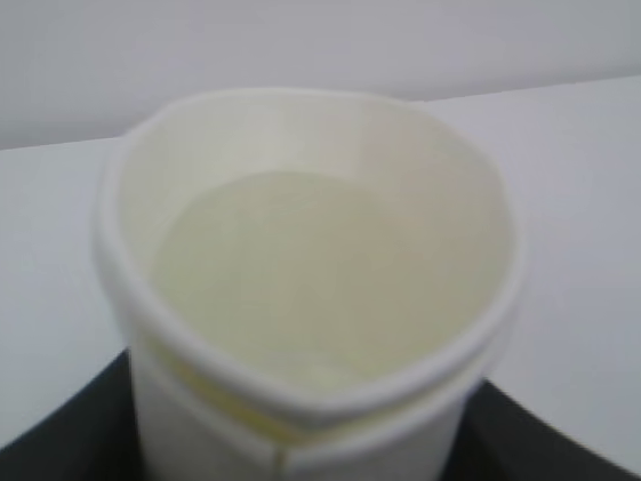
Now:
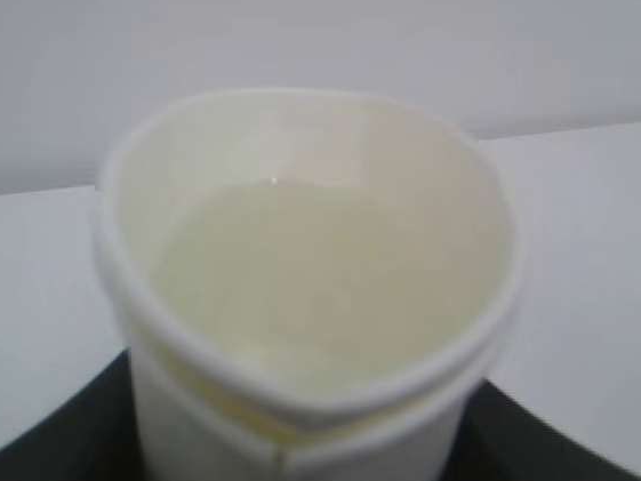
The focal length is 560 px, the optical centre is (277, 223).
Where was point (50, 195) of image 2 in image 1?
[3, 155]
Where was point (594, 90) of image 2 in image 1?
[525, 52]
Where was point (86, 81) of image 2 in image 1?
[33, 43]
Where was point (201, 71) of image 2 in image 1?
[147, 33]
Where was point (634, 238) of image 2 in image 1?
[548, 187]
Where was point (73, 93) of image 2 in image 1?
[21, 54]
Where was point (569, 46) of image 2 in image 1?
[500, 10]
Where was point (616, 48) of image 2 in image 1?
[544, 12]
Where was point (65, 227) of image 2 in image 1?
[18, 184]
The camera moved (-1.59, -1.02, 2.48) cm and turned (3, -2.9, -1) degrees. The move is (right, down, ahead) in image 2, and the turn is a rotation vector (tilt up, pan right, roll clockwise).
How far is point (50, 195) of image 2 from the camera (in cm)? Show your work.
Same point in image 1: (3, 155)
Lens distortion: small
Without the rotation = (3, 155) rotated by (-3, 2.9, 1) degrees = (40, 181)
Parallax in y = 181 - 195 = -14 px
Pixels from centre = 181 - 223 = -42 px
Depth = (focal length · move down - pixels from centre · move ahead) / parallax = (560 · (-1.02) - (-42) · 2.48) / (-14) = (-571.2 - (-104.16)) / (-14) = -467.04 / (-14) = 33.4 cm
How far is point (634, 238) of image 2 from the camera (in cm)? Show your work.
Same point in image 1: (548, 187)
Lens distortion: small
Without the rotation = (548, 187) rotated by (-3, 2.9, 1) degrees = (584, 221)
Parallax in x = 584 - 634 = -50 px
Pixels from centre = 584 - 277 = 307 px
Depth = (focal length · move right - pixels from centre · move ahead) / parallax = (560 · (-1.59) - 307 · 2.48) / (-50) = (-890.4 - 761.36) / (-50) = -1651.76 / (-50) = 33.0 cm
